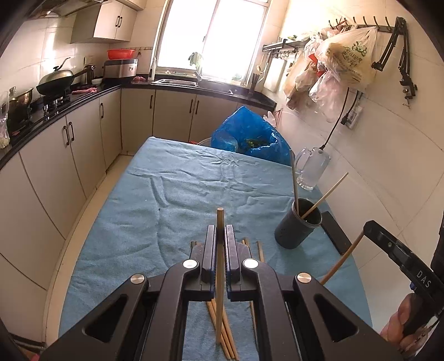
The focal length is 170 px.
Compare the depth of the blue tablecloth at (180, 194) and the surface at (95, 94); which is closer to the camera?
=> The blue tablecloth at (180, 194) is closer to the camera.
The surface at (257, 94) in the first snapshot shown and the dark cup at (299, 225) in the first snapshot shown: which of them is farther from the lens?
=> That would be the surface at (257, 94) in the first snapshot shown.
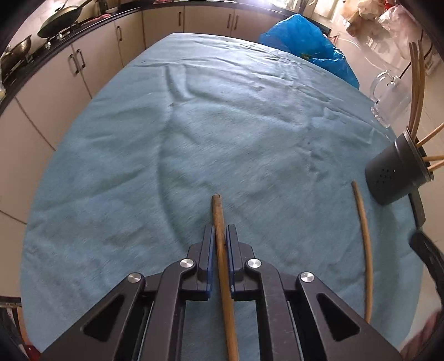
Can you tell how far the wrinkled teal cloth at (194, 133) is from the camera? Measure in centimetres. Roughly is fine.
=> Roughly 17 centimeters.
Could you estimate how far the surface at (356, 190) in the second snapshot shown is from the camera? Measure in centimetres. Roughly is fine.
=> Looks like 17 centimeters.
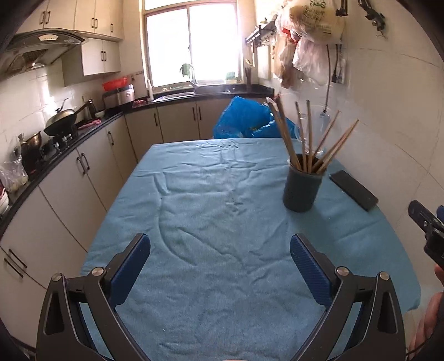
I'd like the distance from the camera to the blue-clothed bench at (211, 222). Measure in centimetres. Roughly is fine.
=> Looks like 33 centimeters.
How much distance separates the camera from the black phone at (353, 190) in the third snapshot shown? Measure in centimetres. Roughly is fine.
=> Somewhere near 37 centimeters.
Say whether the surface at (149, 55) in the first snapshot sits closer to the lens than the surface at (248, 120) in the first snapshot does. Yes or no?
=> No.
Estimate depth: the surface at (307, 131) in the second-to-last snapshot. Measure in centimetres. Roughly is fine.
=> 19 centimeters.
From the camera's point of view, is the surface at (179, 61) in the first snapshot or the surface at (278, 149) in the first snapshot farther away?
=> It would be the surface at (179, 61) in the first snapshot.
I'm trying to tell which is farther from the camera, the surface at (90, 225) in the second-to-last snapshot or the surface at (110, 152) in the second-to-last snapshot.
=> I'd go with the surface at (110, 152) in the second-to-last snapshot.
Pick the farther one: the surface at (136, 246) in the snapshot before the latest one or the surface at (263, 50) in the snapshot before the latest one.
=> My answer is the surface at (263, 50) in the snapshot before the latest one.
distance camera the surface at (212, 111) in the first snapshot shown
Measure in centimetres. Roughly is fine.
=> It's 142 centimeters away.
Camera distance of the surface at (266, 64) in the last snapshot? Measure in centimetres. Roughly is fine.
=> Roughly 126 centimeters from the viewpoint.
